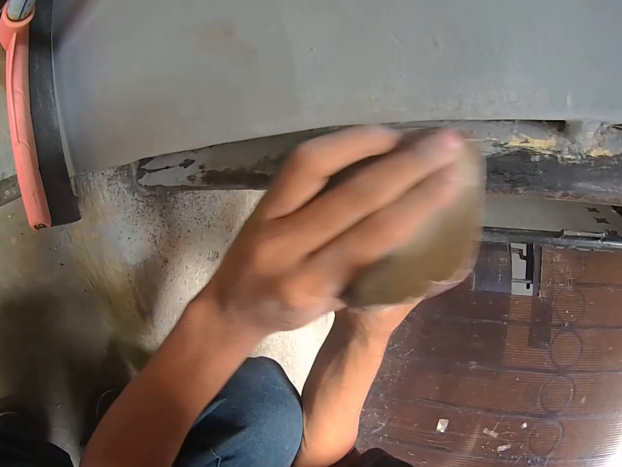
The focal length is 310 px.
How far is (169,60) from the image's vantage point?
0.135 meters

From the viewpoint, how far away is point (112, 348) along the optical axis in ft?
1.419

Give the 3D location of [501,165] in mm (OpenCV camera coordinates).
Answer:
(87, -30, 117)

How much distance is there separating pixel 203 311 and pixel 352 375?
0.415ft

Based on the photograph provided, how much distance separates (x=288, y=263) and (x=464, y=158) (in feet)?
0.300

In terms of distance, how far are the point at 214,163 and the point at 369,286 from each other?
13.9cm

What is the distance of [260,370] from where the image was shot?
0.267 metres

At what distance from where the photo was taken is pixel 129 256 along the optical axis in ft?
0.910

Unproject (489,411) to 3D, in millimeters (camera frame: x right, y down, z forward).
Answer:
(418, 413, 533)

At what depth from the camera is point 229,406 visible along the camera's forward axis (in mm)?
228

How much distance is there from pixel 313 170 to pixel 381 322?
0.115m

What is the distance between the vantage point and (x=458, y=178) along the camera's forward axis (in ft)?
0.400

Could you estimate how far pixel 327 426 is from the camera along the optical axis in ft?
0.789

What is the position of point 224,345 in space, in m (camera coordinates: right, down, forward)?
(-0.053, 0.069, 0.175)

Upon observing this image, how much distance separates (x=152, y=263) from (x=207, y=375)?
0.175 m

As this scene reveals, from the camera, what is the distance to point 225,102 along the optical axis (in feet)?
0.424

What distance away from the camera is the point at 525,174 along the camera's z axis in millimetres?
113
